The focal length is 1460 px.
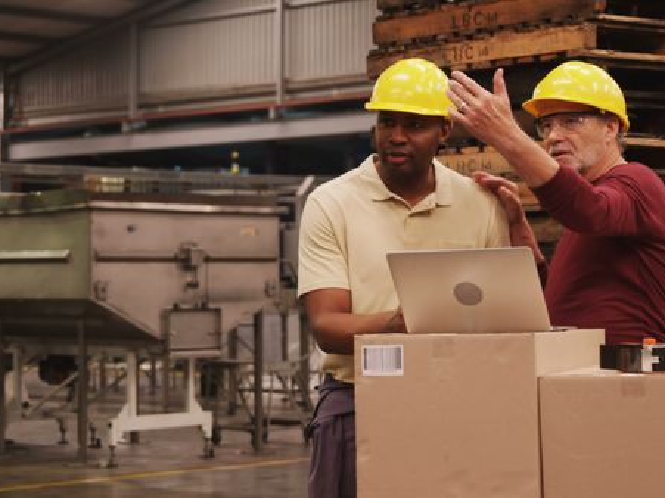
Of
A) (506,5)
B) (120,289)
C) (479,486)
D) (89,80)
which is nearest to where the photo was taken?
(479,486)

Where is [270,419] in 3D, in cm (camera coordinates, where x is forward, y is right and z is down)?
(1454, -62, 169)

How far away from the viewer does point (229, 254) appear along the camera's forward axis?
1214 centimetres

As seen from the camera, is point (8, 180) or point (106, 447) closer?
point (106, 447)

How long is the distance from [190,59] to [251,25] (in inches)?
61.8

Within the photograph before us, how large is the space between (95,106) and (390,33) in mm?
21500

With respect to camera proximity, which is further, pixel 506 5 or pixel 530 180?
pixel 506 5

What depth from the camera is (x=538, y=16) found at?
7.50 m

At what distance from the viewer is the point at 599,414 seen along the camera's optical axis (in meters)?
3.58

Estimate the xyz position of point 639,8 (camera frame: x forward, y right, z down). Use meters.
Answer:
(7.78, 1.62, -1.28)

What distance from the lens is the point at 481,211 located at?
4.45 m

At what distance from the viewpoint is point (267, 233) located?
40.6 ft

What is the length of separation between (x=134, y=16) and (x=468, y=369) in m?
25.8

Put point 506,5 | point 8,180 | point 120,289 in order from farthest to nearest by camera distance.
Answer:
point 8,180 > point 120,289 > point 506,5

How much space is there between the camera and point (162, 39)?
28343mm

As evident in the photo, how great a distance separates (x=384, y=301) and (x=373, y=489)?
0.67 metres

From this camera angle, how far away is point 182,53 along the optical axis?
1102 inches

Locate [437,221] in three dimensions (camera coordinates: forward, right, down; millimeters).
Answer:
(4384, 313, -82)

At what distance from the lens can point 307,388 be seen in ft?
49.0

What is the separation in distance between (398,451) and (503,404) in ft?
1.04

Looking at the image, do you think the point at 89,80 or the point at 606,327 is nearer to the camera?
the point at 606,327

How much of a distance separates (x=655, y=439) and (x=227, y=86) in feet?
78.4

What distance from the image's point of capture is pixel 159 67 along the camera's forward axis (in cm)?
2834
